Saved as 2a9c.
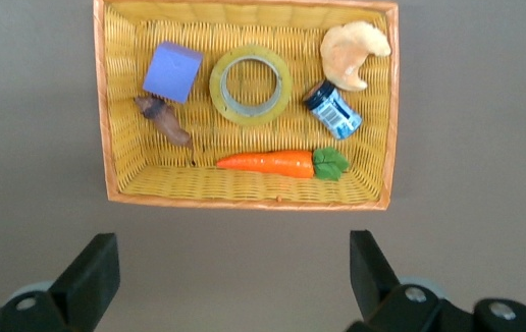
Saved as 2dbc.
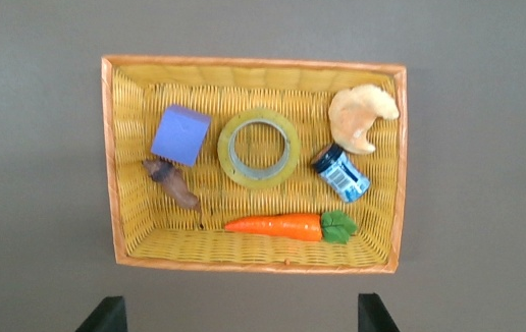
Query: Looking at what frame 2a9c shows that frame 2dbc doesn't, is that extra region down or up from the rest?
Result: down
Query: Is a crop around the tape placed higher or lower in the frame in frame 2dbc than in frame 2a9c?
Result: lower
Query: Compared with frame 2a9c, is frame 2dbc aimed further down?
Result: no
